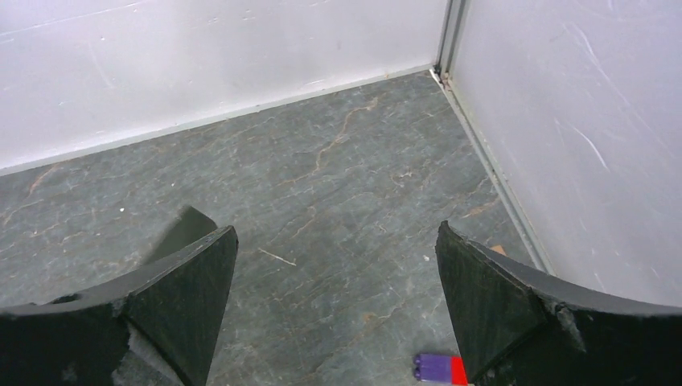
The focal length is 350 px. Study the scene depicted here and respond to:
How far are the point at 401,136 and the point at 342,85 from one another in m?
0.175

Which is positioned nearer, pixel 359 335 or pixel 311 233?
pixel 359 335

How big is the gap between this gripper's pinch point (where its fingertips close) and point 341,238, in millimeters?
410

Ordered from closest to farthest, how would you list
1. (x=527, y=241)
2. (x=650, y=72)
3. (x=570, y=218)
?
(x=650, y=72) < (x=570, y=218) < (x=527, y=241)

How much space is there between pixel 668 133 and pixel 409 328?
358 millimetres

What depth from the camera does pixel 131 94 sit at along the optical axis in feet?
2.080

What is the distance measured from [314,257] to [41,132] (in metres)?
0.584

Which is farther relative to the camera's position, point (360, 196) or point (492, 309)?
point (360, 196)

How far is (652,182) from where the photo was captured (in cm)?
34.1

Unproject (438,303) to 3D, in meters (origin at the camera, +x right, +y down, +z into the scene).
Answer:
(0.142, 0.156, 0.495)

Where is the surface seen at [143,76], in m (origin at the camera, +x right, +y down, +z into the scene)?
(-0.345, -0.207, 0.609)

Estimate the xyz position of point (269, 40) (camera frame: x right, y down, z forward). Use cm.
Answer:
(-12.2, -26.9, 60.7)

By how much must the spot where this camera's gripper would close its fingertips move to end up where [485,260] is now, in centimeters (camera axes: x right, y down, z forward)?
(4.4, 0.3, -4.9)

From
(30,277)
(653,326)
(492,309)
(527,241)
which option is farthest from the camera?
(30,277)

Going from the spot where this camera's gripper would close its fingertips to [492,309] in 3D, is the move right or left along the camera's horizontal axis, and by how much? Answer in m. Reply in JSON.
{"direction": "right", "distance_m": 0.043}

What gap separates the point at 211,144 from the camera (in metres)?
0.672

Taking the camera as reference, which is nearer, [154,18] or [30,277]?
[154,18]

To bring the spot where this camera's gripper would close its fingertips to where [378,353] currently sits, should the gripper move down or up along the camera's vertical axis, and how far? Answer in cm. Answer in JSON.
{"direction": "down", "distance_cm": 20.1}

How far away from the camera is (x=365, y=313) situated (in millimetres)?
499

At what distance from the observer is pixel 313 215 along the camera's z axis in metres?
0.579

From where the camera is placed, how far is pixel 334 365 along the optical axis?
47.1 centimetres

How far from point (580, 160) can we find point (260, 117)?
0.537 m

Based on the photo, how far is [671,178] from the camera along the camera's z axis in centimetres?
32.1

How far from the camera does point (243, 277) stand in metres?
0.541

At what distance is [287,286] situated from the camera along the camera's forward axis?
52.7cm

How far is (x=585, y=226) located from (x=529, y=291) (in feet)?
1.522
